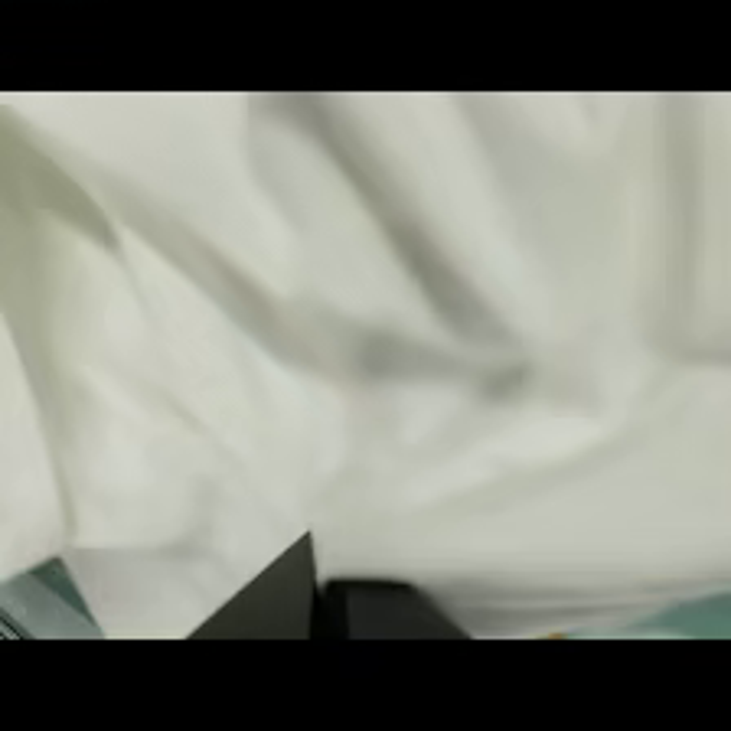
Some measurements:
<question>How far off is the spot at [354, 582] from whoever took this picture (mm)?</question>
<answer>159 mm</answer>
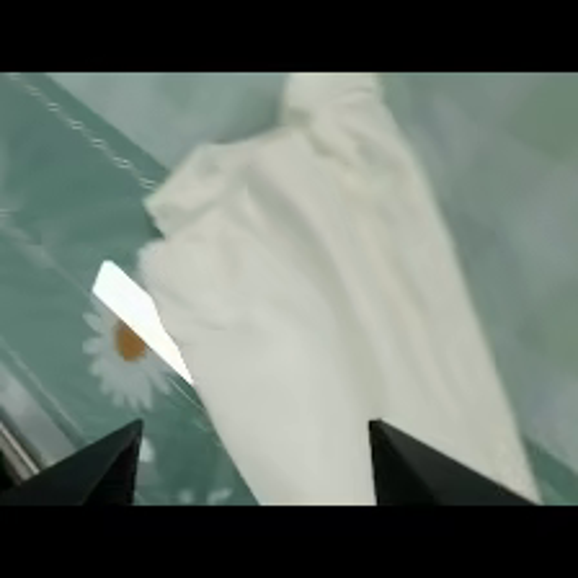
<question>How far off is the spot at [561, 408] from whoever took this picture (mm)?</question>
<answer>297 mm</answer>
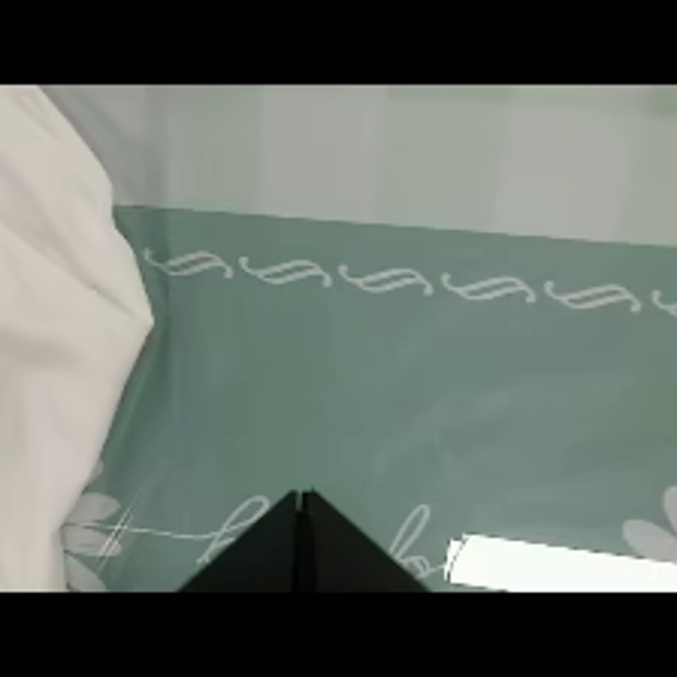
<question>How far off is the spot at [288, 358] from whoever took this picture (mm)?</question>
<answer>265 mm</answer>
